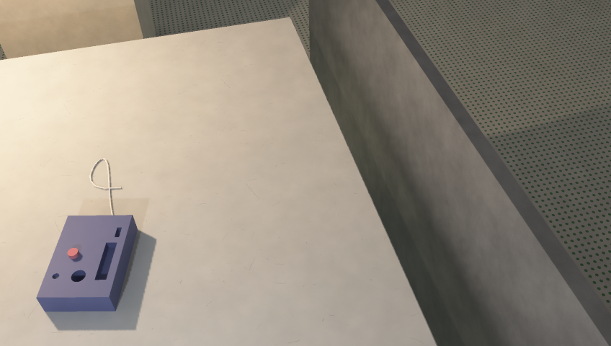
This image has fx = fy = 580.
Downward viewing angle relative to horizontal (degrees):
45
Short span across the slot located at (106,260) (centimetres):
1.7
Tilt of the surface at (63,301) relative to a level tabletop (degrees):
90
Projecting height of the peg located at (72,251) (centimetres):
0.7
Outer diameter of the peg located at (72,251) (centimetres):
1.5
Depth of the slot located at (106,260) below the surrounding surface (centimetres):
1.2
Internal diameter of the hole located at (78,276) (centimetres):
2.1
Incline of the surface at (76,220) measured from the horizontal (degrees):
0
